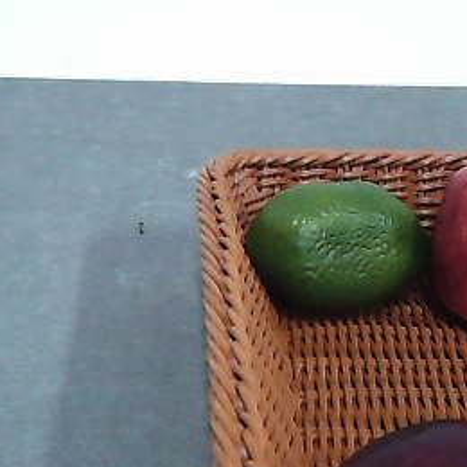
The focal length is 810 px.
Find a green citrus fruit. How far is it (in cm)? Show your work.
Position in the image: (333, 246)
Endpoints: (332, 182), (338, 310)
Span in pixels = √((338 - 332)² + (310 - 182)²) = 128 px
Real span ≈ 5.6 cm
Distance from the camera = focal length × real span / span in pixels = 810 × 5.6 / 128 = 35.4 cm
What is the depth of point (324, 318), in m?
0.37
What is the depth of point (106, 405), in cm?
33.5
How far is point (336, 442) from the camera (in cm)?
30.3
